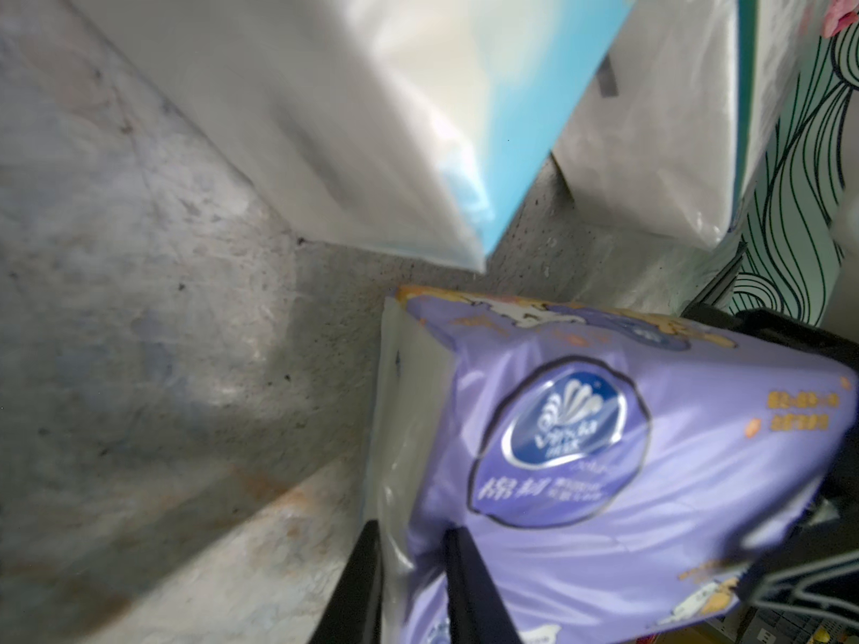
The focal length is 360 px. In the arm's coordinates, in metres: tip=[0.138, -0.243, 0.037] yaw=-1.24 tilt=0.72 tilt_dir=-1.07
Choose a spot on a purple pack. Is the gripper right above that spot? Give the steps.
Purple pack: pixel (625, 444)
Spot straight below the gripper: (345, 466)
Offset right in the image ≈ 0.046 m
Offset up in the image ≈ 0.022 m
Image right, in the arm's axes = (cos(yaw), sin(yaw)) = (cos(-1.24), sin(-1.24)) = (0.325, -0.946)
Image up, in the arm's axes = (-sin(yaw), cos(yaw)) = (0.946, 0.325)
Move = offset right × image right + offset up × image up = 0.046 × (0.325, -0.946) + 0.022 × (0.946, 0.325) = (0.036, -0.036) m
New position = tip + move = (0.138, -0.243) + (0.036, -0.036) = (0.174, -0.279) m
Distance to move = √(0.036² + (-0.036)²) = 0.051 m
Lined up (within 0.02 m)? 0.051 ≥ 0.02, so no
